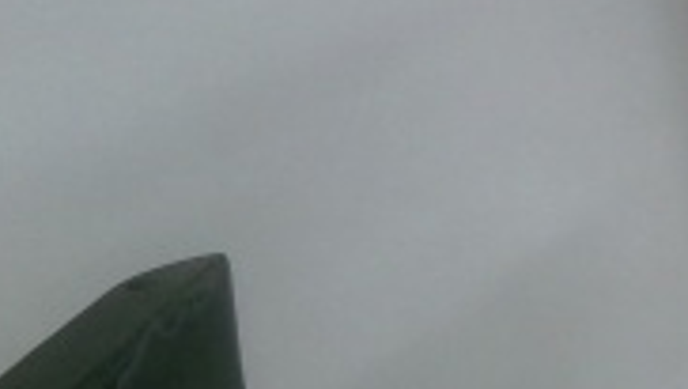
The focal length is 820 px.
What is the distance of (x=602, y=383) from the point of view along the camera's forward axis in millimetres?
169

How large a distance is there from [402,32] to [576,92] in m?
0.051

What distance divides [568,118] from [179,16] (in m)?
0.107

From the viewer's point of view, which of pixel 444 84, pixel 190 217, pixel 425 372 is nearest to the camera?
pixel 425 372

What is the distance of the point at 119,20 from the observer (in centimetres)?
23.1

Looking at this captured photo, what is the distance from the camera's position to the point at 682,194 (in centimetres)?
19.8

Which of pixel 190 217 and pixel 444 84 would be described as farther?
pixel 444 84

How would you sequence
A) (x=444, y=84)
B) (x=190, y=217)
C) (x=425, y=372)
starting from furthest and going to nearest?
1. (x=444, y=84)
2. (x=190, y=217)
3. (x=425, y=372)

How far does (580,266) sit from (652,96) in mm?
62

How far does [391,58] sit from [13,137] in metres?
0.093

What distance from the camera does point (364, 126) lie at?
0.691 ft

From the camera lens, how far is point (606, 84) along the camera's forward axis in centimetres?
22.0

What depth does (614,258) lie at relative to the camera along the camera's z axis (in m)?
0.188

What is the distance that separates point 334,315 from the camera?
180 mm

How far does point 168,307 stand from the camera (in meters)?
0.085

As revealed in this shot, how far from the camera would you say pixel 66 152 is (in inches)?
8.09

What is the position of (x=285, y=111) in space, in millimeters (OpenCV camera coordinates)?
(-14, -21, 213)

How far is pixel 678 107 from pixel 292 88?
0.342ft

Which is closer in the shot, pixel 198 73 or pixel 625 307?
pixel 625 307

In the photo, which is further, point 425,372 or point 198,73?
point 198,73

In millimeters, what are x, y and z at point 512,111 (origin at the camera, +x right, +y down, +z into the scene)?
(45, -22, 214)

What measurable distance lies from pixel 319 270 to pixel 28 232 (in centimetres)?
6.3

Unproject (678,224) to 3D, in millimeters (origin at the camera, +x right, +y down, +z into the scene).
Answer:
(83, 7, 193)
